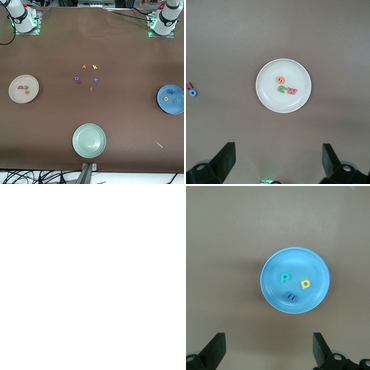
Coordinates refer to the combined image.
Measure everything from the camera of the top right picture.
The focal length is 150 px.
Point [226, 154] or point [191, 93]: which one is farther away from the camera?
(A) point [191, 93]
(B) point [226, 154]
A
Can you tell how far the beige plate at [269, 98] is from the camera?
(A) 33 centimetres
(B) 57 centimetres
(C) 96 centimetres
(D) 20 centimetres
B
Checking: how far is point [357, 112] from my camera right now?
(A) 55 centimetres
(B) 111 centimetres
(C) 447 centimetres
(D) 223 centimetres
A
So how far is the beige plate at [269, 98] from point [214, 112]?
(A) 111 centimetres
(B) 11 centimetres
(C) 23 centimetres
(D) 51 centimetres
C
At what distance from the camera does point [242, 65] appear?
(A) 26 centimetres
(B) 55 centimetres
B
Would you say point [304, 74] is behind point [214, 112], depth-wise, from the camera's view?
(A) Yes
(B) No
B
